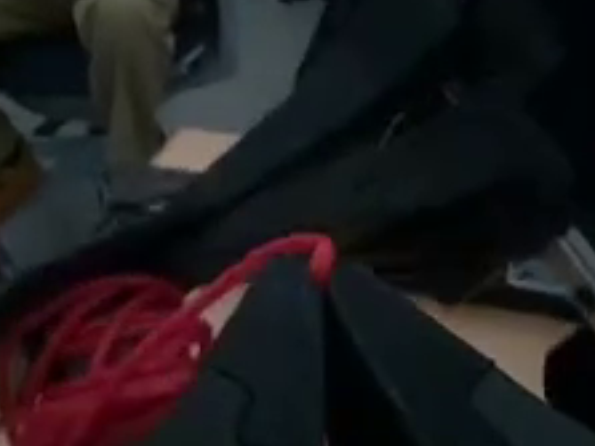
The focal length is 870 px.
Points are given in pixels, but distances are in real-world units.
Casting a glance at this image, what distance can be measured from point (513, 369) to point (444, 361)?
485mm

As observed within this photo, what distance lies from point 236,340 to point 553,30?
12.9 centimetres

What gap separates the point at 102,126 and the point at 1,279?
1.589ft

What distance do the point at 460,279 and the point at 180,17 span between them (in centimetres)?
169.2

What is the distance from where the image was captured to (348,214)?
16.8 centimetres

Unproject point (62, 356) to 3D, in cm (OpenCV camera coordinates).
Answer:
(-4.0, 2.3, 14.8)

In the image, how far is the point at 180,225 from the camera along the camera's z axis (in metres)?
0.162

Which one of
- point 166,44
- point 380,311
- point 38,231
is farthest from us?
point 38,231

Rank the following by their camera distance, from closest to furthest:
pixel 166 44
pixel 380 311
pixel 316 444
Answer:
pixel 316 444, pixel 380 311, pixel 166 44

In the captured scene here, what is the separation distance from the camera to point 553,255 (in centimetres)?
19.0

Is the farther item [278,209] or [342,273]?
[278,209]

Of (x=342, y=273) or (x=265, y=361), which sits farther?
(x=342, y=273)

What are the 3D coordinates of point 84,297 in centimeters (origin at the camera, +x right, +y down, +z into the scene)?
(-3.7, 1.3, 15.0)

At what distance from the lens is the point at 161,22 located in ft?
4.829

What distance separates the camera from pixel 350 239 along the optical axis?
170mm

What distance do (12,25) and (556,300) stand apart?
4.419 ft

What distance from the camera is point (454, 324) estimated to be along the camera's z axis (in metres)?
0.577

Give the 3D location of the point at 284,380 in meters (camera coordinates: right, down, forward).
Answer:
(-0.001, 0.013, 0.073)

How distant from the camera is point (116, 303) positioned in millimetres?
152

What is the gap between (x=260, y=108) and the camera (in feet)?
8.398

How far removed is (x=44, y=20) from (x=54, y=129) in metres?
0.528

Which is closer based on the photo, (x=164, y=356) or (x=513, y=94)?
(x=164, y=356)

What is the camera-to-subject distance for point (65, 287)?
0.149 metres
